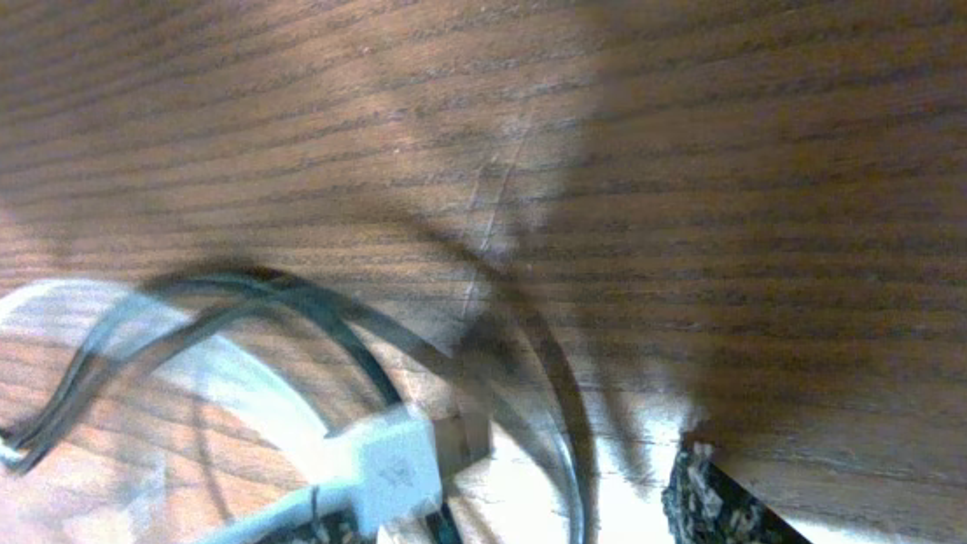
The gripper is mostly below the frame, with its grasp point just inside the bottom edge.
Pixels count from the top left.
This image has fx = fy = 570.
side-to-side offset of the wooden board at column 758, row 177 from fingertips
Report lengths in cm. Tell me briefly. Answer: From here, 3.3 centimetres right.
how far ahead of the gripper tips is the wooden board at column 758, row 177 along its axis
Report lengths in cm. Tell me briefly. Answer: About 0.6 centimetres, forward only.
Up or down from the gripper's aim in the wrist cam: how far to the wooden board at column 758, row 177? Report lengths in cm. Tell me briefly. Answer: Approximately 5.6 centimetres up.
